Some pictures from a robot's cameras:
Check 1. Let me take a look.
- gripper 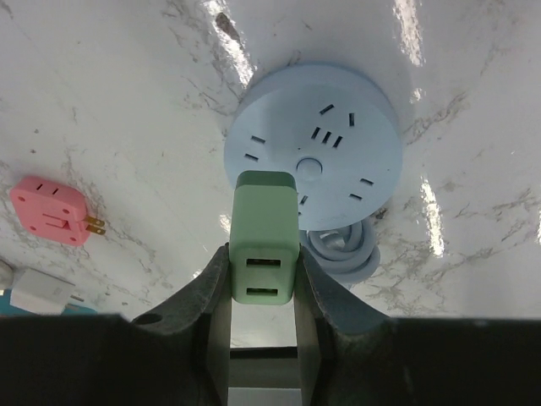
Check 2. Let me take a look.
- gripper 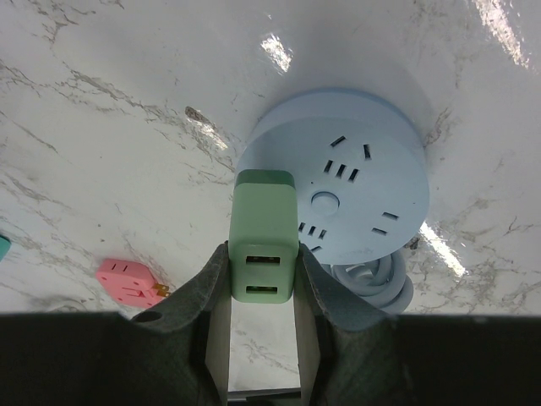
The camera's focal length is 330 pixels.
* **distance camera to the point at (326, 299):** 3.3 inches.
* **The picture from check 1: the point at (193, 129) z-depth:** 8.5 inches.
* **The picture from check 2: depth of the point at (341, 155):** 5.7 inches.
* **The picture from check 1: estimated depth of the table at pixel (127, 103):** 8.2 inches.
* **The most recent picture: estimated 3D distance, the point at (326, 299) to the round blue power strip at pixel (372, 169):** 3.2 inches.
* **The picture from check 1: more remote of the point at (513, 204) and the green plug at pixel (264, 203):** The point at (513, 204).
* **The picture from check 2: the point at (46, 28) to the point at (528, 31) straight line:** 8.8 inches.
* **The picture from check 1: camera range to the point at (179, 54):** 7.2 inches.
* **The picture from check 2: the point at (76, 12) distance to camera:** 6.3 inches.
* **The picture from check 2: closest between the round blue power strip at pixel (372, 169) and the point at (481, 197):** The round blue power strip at pixel (372, 169).
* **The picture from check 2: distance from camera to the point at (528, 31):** 5.0 inches.
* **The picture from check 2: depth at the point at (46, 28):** 6.7 inches.
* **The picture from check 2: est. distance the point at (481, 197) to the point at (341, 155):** 3.9 inches.
